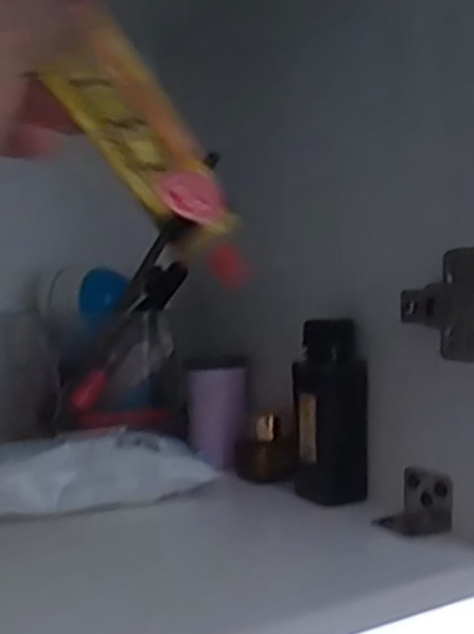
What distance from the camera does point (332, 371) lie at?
396mm

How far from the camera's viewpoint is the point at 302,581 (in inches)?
21.22

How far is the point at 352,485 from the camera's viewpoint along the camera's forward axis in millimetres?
395

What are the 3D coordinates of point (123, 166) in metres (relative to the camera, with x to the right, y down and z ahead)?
(-0.037, -0.048, 0.253)

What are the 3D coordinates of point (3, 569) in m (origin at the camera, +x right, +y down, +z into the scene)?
(-0.200, 0.217, 0.596)

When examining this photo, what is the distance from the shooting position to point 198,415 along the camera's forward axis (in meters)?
0.504

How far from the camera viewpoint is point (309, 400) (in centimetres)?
40.1

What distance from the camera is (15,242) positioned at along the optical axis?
23.40 inches

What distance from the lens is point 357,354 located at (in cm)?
40.3

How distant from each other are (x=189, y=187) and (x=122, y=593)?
463 mm

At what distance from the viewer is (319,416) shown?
15.55 inches

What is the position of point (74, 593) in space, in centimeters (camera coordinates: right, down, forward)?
(-14.4, 24.4, 60.7)

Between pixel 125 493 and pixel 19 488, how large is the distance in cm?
5.7

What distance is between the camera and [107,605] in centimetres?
60.9

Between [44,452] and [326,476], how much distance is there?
0.528ft

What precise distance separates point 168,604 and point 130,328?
0.263 m
